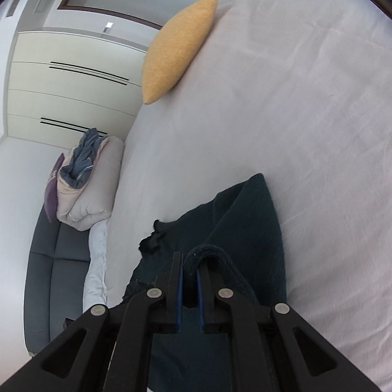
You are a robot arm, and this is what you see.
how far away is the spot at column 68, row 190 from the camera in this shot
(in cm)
~98.1 centimeters
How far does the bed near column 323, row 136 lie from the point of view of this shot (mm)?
~118 millimeters
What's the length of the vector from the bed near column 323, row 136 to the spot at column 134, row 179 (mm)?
~684 millimeters
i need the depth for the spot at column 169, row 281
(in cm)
~8.5 centimeters
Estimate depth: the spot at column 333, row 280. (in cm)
~8.7 centimeters
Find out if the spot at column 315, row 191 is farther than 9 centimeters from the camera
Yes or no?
yes
